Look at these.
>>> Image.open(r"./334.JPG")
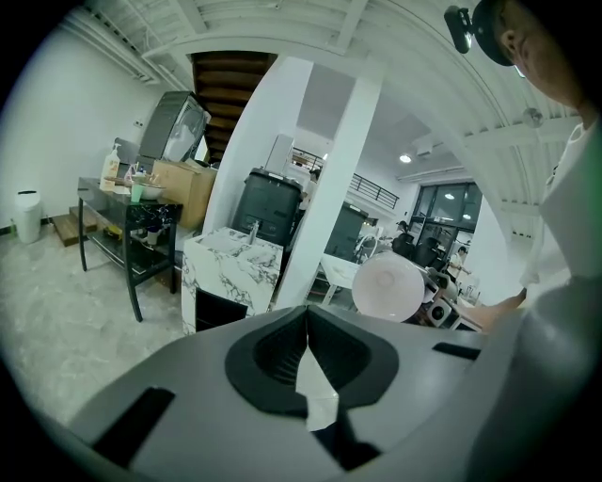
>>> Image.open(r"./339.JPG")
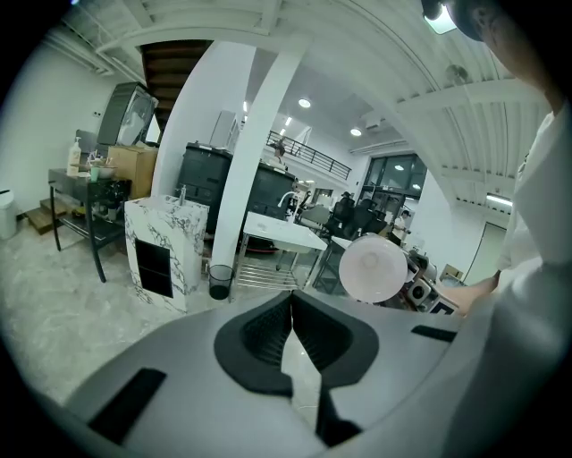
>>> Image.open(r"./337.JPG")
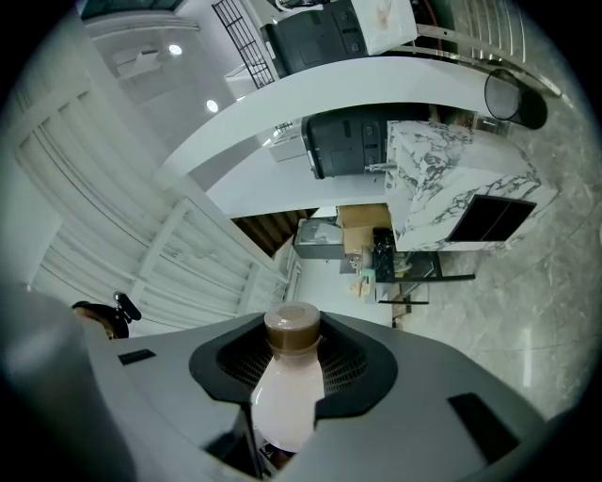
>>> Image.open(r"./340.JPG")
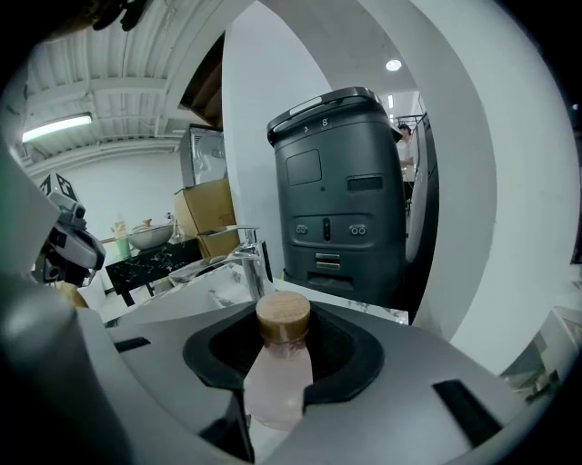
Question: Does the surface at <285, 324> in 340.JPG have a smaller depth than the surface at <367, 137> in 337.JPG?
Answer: Yes

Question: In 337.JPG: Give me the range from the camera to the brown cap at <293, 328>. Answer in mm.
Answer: 79 mm

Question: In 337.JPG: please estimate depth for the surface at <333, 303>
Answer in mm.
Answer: 3444 mm

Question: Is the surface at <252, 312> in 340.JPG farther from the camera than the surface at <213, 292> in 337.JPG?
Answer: No

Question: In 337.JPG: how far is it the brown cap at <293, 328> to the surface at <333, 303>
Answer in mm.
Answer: 3788 mm

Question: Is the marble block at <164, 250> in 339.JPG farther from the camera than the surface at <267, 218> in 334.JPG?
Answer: No

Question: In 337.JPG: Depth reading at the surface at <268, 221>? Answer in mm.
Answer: 2769 mm

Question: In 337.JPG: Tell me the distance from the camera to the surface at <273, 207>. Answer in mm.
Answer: 1577 mm

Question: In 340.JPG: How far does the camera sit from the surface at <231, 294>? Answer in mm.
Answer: 321 mm

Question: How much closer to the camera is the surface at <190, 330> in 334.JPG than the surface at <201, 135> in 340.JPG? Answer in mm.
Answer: 537 mm

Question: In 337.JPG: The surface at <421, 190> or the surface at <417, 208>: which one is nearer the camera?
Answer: The surface at <421, 190>

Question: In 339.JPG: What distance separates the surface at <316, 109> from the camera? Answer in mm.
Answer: 4636 mm

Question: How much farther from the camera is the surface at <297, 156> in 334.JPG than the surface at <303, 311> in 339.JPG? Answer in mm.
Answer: 5798 mm

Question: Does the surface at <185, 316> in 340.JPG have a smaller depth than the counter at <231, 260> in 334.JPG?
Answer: Yes

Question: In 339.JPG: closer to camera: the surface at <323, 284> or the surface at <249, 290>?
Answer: The surface at <249, 290>

